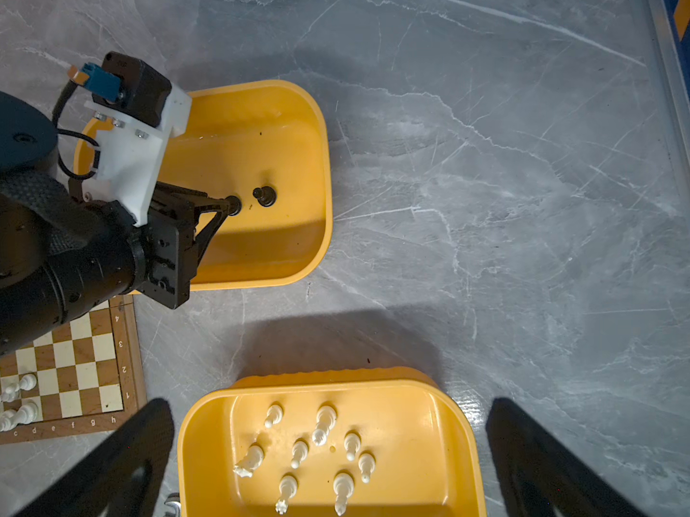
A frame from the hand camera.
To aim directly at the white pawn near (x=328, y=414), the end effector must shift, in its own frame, down.
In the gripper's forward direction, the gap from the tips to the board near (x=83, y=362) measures 197 millimetres.
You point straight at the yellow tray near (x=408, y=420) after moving 78 millimetres to the right and 202 millimetres down.
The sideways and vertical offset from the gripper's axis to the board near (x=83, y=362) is 263 millimetres to the left and 193 millimetres down.
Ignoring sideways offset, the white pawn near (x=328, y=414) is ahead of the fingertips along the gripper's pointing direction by 142 millimetres.
